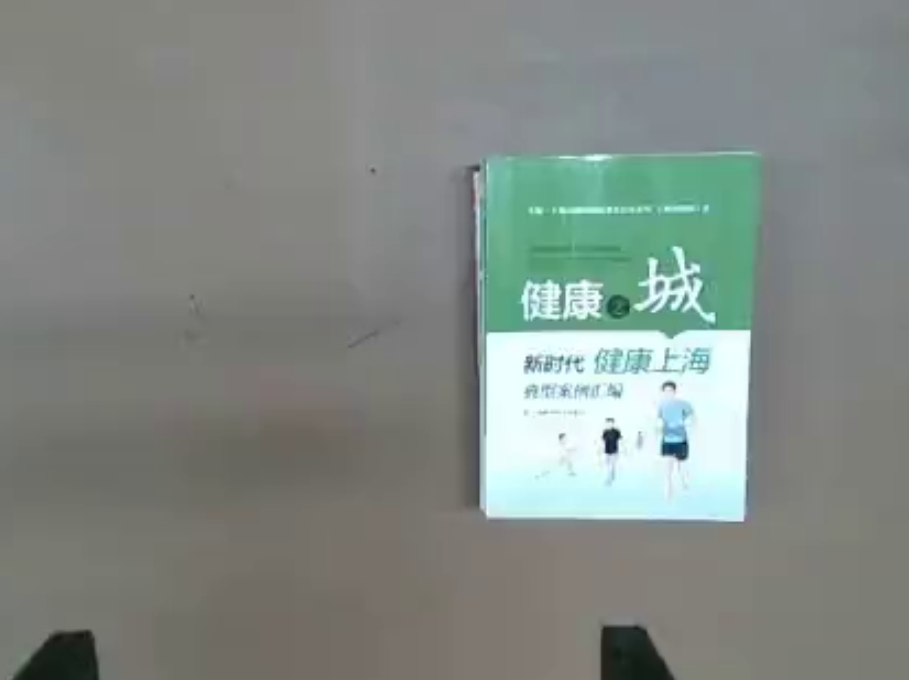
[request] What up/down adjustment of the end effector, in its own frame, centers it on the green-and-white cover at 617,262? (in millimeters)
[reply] The gripper should go 54 millimeters up.
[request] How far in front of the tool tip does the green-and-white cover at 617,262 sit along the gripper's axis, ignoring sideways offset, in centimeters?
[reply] 40.2 centimeters in the pointing direction.
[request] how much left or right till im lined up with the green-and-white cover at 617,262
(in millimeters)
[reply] From here, 144 millimeters right.
